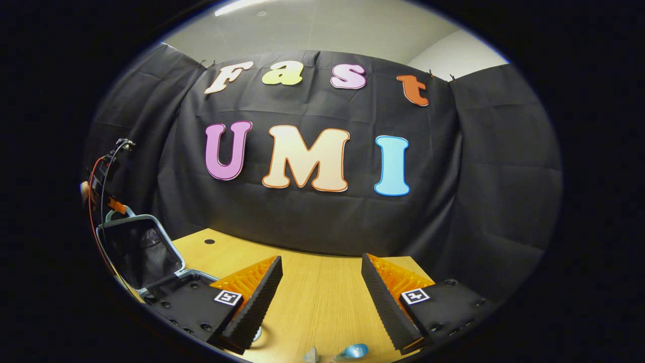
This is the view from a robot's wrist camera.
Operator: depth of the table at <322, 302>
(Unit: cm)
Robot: Approximately 37.6 cm.
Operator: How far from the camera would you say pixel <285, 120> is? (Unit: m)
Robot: 0.658 m from the camera.
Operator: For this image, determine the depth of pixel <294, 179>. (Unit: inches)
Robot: I'd say 26.2 in.
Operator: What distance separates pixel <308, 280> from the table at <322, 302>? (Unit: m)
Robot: It comes to 0.127 m.
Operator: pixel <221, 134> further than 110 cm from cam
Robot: No.
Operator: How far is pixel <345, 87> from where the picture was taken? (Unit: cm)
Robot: Approximately 68.8 cm.
